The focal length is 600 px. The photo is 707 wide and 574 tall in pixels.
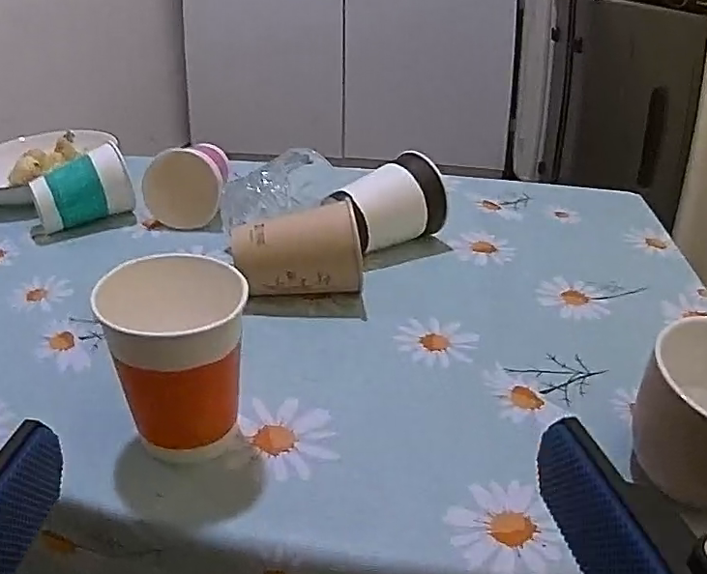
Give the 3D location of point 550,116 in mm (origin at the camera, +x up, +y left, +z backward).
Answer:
(418, -498, -1383)

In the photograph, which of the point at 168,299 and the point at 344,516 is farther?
the point at 168,299

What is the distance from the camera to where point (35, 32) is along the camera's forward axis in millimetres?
1020

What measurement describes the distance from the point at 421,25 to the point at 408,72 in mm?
149

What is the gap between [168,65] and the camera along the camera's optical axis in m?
1.682

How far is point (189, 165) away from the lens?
0.507m

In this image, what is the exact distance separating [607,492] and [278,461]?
0.232m

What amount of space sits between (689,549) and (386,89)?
1.743 metres

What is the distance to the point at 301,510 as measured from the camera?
270 mm

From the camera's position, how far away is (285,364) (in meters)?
0.369

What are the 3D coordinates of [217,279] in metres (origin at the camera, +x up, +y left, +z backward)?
(0.003, 0.067, -0.288)

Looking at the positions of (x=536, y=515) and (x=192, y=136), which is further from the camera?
(x=192, y=136)

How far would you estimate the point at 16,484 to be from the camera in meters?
0.087

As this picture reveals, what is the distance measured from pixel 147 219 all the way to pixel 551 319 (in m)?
0.379

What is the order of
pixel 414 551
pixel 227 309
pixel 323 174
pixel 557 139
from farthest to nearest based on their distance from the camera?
pixel 557 139 → pixel 323 174 → pixel 227 309 → pixel 414 551

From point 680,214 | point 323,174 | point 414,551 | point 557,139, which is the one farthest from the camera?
point 557,139

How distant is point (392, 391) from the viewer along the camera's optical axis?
34.9 cm

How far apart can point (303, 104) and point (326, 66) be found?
0.473 feet

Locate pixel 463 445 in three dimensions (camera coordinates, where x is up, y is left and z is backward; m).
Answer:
(-0.086, -0.060, -0.310)

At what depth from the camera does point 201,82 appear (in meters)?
1.754

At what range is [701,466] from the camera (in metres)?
0.237

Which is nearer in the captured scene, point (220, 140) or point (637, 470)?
point (637, 470)

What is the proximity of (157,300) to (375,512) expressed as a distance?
152 millimetres
